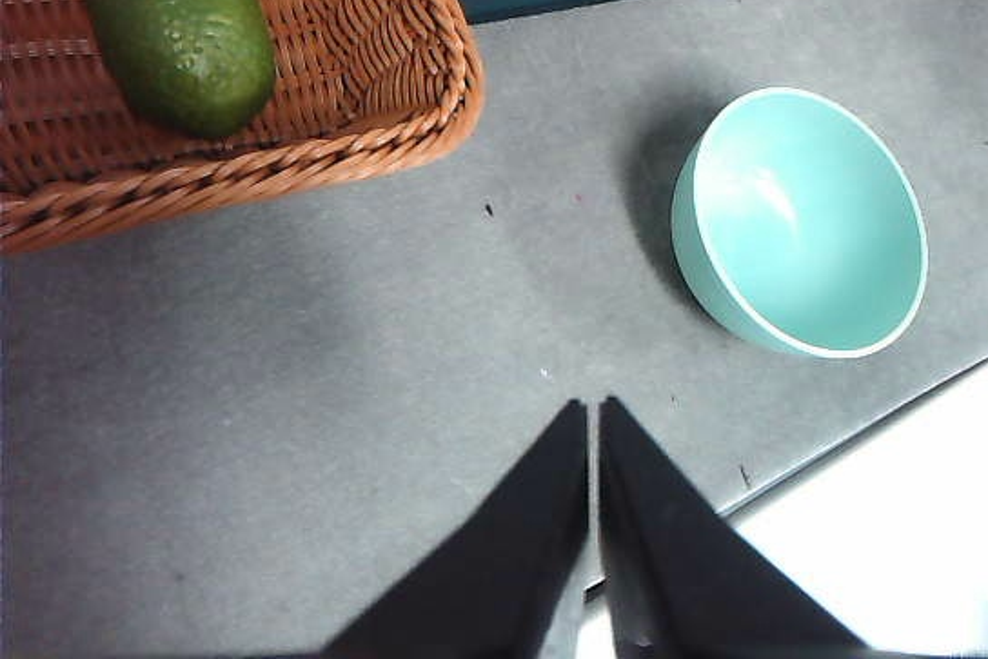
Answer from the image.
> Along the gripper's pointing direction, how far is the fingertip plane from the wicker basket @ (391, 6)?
Along the tool axis, the wicker basket @ (391, 6) sits beyond the tool tip by 21.4 centimetres.
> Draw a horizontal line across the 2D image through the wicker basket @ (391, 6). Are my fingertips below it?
Yes.
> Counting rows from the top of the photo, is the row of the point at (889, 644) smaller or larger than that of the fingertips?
The row number is larger for the point at (889, 644).
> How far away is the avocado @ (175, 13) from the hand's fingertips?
The distance separating the avocado @ (175, 13) from the fingertips is 20.8 centimetres.
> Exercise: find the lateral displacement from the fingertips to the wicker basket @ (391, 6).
In the left-right direction, the wicker basket @ (391, 6) is displaced from the claw by 7.7 centimetres left.
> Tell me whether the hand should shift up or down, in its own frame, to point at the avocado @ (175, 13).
In the gripper's frame, pointing straight at the avocado @ (175, 13) requires the gripper to move up.
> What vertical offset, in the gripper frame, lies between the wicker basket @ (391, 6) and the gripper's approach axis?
In the gripper frame, the vertical correction needed to align with the wicker basket @ (391, 6) is 3.9 centimetres up.
